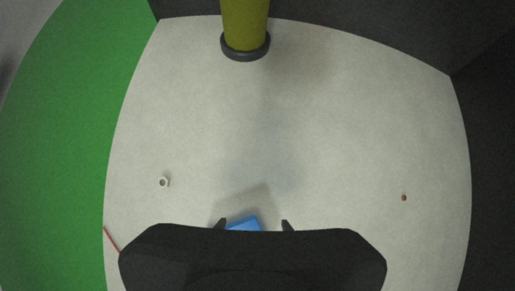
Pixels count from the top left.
Horizontally speaking, is the nut at pixel (x=160, y=182) right of the tool tip?
Answer:
no
From the jaws, how far left or right is the nut at pixel (x=404, y=197)?
Answer:
26.3 cm right
How far forward is the nut at pixel (x=160, y=182), measured from the fingertips along where the gripper points?
Answer:
10.6 cm
how far is the point at (x=170, y=171) in front of gripper along the direction its pointing
Answer:
11.5 cm
